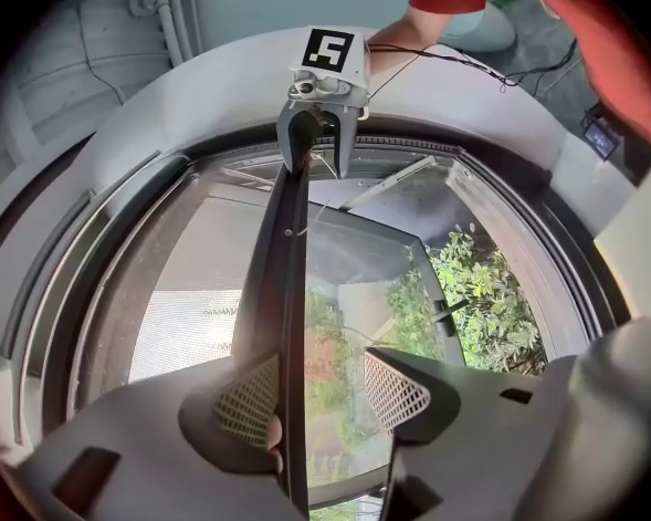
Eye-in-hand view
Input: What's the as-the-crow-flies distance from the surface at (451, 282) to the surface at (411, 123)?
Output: approx. 22.7 inches
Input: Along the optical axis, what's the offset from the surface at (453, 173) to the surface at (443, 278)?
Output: approx. 7.7 inches
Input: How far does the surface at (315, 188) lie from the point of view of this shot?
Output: approx. 19.1 inches
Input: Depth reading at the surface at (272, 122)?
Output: approx. 13.7 inches
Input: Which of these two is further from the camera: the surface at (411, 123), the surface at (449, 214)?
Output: the surface at (449, 214)
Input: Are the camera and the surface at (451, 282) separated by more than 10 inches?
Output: yes
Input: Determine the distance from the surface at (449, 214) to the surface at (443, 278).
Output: approx. 10.7 inches
